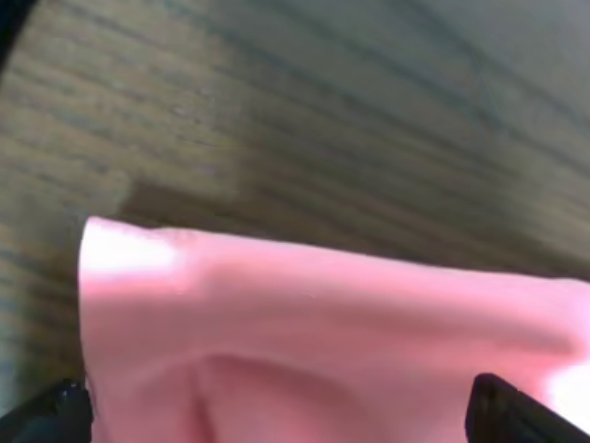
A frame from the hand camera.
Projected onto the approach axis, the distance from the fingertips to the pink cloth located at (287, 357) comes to 1.9 centimetres.
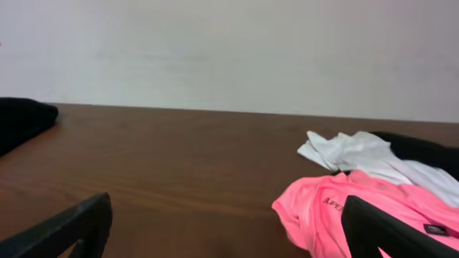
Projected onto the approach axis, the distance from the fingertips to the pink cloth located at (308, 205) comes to 15.7 centimetres.
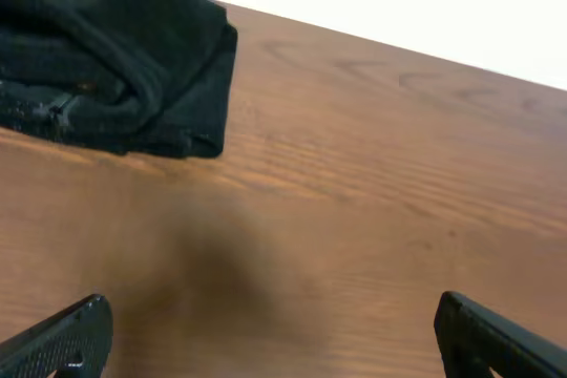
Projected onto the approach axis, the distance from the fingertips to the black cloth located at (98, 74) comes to 22.8 centimetres.
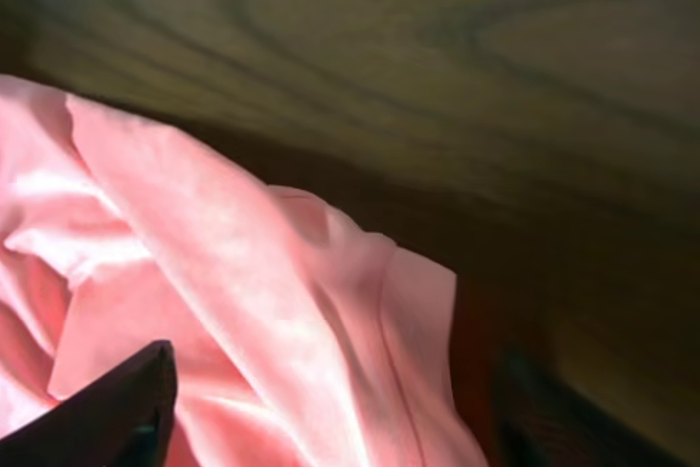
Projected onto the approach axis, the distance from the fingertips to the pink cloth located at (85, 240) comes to 10.3 centimetres.
